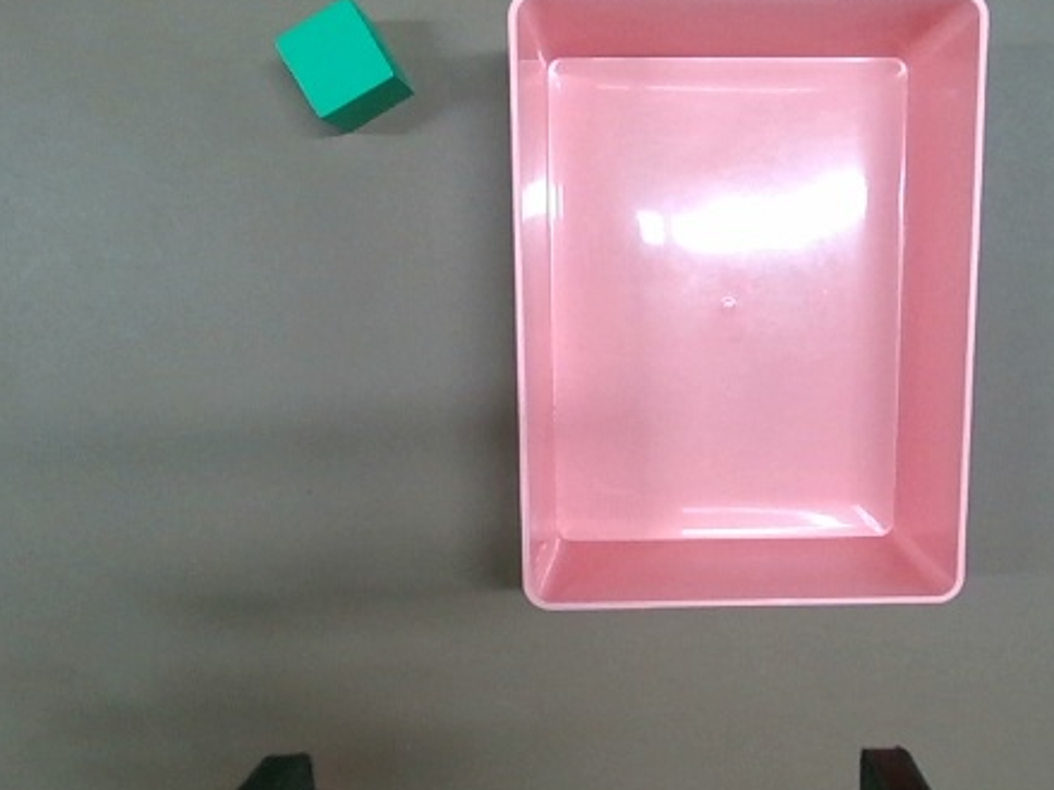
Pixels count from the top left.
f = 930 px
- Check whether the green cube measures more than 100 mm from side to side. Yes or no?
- No.
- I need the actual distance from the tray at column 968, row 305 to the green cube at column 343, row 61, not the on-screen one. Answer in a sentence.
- Measured point to point, the tray and the green cube are 359 mm apart.
